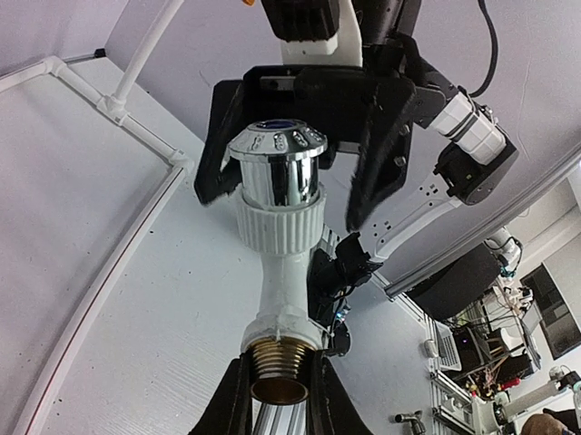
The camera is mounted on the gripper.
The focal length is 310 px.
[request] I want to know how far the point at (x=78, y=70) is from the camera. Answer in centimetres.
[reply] About 54.0 cm.
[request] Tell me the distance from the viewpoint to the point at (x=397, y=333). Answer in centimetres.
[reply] About 76.6 cm.
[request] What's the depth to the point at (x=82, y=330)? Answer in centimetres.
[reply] About 29.8 cm.
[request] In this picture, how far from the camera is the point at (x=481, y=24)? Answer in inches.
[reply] About 18.3 in.
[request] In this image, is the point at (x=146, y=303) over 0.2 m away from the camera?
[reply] Yes.
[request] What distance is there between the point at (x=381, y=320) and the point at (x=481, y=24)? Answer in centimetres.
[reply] About 74.6 cm.
